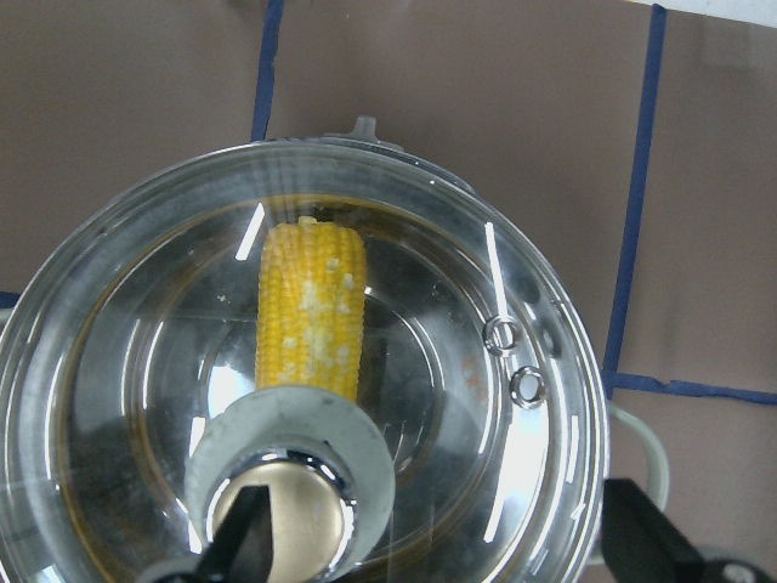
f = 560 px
How big is the gap between the gripper tips and the corn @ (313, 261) in centimeters? No need to be exact.

Roughly 13 centimeters.

